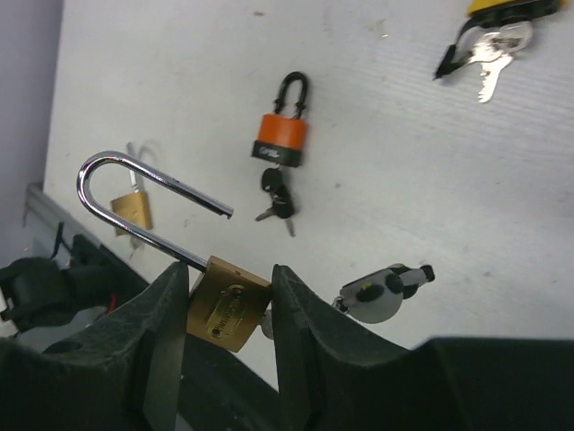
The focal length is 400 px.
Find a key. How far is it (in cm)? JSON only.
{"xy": [492, 68], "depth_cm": 26.9}
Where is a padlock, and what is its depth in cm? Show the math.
Location: (277, 148)
Opposite edges: (274, 163), (297, 72)
Size in the image = sqrt((297 - 274)^2 + (163 - 72)^2) = 94 px
Real size: about 8.5 cm
Depth = focal length * real size / size in the image = 400 * 8.5 / 94 = 36.2 cm
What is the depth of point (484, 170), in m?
0.278
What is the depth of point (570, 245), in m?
0.251
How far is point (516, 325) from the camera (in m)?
0.274
